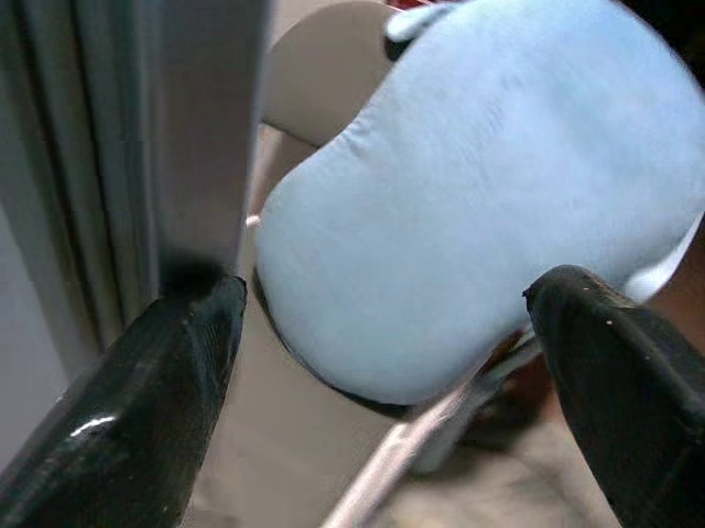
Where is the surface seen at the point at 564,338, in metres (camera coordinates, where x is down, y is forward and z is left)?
(0.016, 0.088, -0.043)

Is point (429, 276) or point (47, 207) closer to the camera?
point (47, 207)

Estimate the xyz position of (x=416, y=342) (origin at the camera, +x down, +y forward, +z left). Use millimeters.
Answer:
(82, 429, -64)

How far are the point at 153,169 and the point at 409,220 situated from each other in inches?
14.37

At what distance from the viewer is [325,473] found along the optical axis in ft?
1.53

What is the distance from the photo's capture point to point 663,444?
0.06 m

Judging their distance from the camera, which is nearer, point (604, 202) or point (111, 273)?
point (111, 273)

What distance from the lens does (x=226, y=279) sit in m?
0.09

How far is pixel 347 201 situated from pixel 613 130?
24.6 cm

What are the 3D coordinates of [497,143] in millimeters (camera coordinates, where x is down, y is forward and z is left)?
(-101, 387, -129)

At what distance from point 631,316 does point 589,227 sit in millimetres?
327

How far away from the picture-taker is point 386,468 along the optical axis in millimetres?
500

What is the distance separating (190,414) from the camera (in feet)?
0.24

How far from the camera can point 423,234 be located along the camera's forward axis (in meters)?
0.42

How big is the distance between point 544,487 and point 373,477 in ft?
2.19

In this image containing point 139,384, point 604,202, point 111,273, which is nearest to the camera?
point 139,384

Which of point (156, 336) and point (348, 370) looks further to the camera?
point (348, 370)

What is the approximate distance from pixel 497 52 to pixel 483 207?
13.8 centimetres

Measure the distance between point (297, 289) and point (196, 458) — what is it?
42.1cm

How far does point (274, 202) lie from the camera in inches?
20.21

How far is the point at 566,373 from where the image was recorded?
0.283ft

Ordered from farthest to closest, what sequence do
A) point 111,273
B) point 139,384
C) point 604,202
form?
1. point 604,202
2. point 111,273
3. point 139,384

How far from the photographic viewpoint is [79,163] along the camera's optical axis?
0.07m
